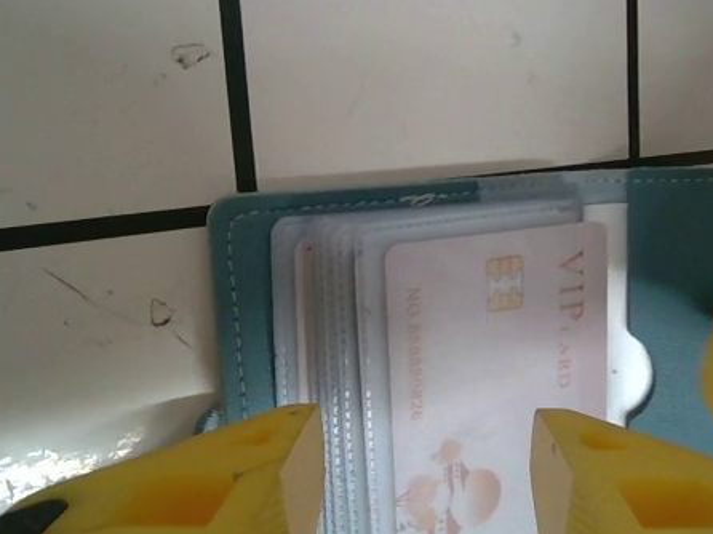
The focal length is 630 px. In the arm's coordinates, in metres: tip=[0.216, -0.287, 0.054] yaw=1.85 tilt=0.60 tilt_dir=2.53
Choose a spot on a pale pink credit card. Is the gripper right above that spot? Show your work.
Pale pink credit card: pixel (496, 363)
Spot straight below the gripper: (338, 360)
Error right in the picture ~ 0.033 m
Error up in the picture ~ -0.004 m
Picture right, in the arm's axes = (cos(yaw), sin(yaw)) = (cos(1.85), sin(1.85)) = (-0.276, 0.961)
Picture up, in the arm's axes = (-sin(yaw), cos(yaw)) = (-0.961, -0.276)
Move = error right * picture right + error up * picture up = 0.033 * (-0.276, 0.961) + (-0.004) * (-0.961, -0.276) = (-0.005, 0.033) m
Goal = tip + move = (0.216, -0.287) + (-0.005, 0.033) = (0.211, -0.254) m
Length of the move = sqrt((-0.005)**2 + 0.033**2) = 0.033 m
Lined up (within 0.02 m)? 0.033 >= 0.02, so no
